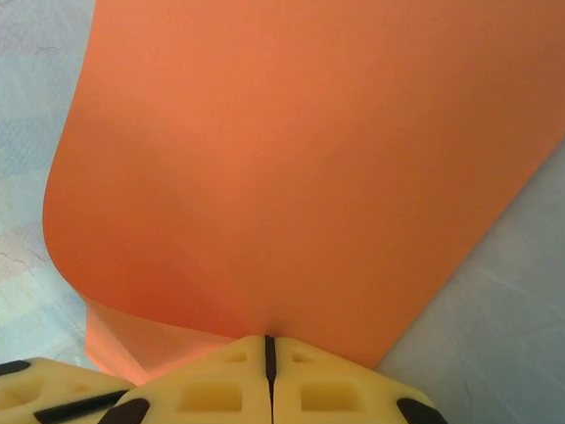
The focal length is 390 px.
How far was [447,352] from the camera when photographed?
68 millimetres

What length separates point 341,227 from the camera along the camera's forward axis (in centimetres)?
7.1

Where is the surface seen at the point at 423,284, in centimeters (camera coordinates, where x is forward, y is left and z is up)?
(6.6, -2.4, -1.2)

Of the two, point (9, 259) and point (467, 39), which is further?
point (9, 259)

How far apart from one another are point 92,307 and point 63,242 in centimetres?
2.9

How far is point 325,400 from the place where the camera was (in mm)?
72

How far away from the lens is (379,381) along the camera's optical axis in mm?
69

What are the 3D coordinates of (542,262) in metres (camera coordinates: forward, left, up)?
(0.055, -0.036, -0.007)

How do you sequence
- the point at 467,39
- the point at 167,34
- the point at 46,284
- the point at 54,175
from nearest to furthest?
the point at 467,39 < the point at 167,34 < the point at 54,175 < the point at 46,284

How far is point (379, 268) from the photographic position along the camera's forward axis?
7.0 cm

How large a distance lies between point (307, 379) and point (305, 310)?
0.016 meters

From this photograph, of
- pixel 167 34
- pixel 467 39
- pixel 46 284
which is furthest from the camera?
pixel 46 284

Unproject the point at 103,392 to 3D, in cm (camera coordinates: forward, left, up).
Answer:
(8.6, 4.1, -4.2)

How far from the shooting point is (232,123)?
77mm

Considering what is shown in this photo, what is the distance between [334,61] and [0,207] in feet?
0.582

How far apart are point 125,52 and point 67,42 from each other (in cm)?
2.6

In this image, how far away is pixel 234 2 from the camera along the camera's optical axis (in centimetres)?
6.8

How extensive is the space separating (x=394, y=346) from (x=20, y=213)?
0.161 m

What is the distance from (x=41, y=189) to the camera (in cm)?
13.9

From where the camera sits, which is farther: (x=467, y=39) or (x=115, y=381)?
(x=115, y=381)

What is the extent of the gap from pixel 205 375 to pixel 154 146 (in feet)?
0.178

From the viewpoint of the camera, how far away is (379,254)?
69mm

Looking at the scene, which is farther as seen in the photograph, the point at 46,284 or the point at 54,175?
the point at 46,284
